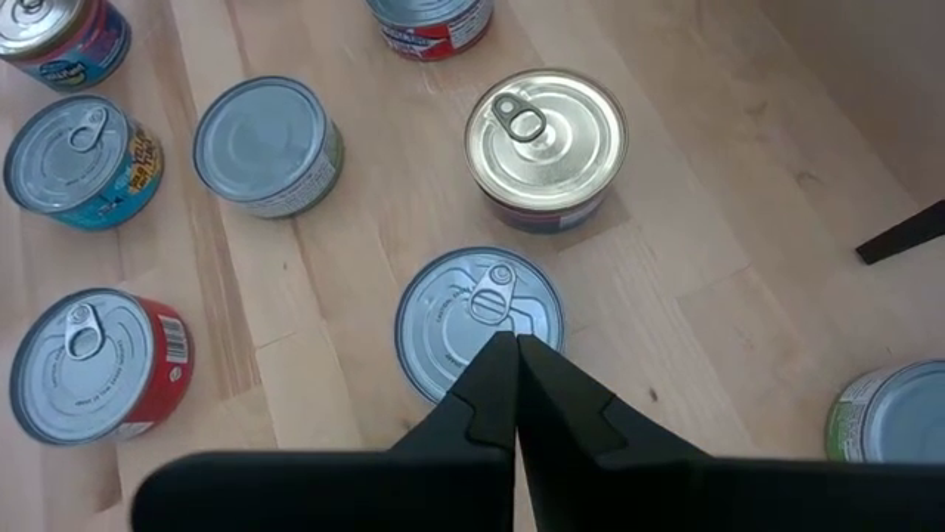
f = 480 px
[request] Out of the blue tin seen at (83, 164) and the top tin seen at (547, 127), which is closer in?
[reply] top tin
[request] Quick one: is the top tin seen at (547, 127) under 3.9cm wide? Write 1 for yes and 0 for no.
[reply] 0
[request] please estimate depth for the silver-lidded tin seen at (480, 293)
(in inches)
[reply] 9.7
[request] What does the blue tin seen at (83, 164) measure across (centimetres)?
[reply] 9.3
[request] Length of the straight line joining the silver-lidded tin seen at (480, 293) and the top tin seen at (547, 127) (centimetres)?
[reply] 9.6
